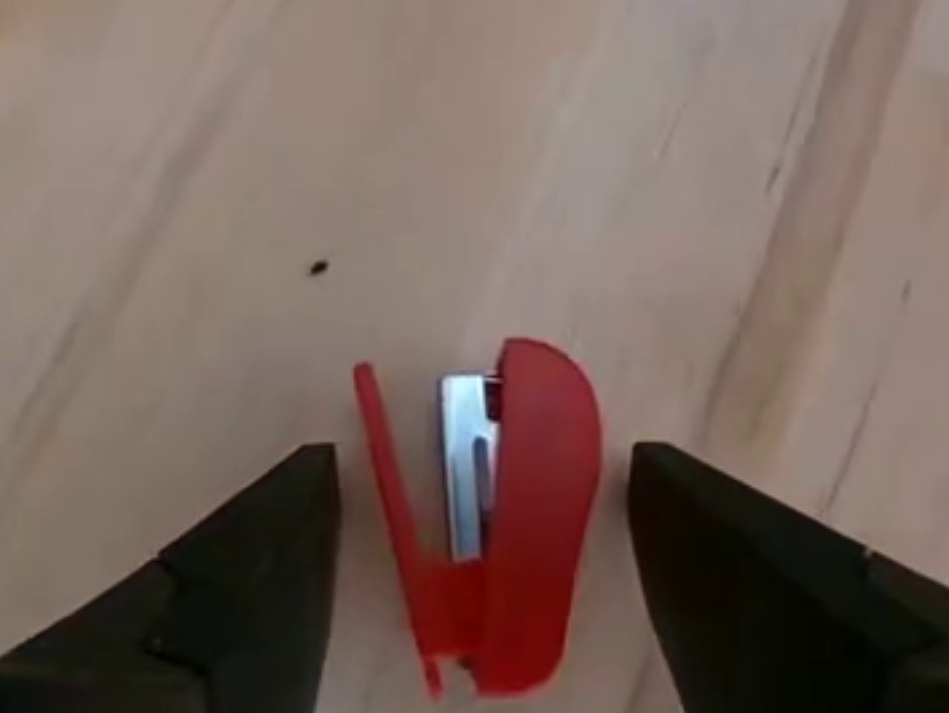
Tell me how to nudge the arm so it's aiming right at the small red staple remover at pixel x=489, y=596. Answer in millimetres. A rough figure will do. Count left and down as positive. 1, 10
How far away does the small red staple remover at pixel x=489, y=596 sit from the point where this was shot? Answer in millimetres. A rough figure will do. 102
